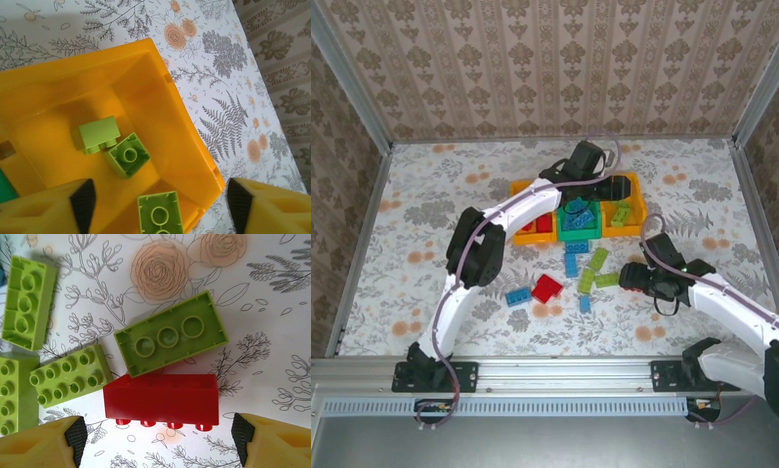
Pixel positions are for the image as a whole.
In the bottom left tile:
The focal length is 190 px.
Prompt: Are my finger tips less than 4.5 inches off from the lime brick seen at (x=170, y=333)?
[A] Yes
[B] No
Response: [A]

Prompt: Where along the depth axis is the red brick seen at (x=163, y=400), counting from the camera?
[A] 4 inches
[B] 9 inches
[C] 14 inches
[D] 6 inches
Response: [A]

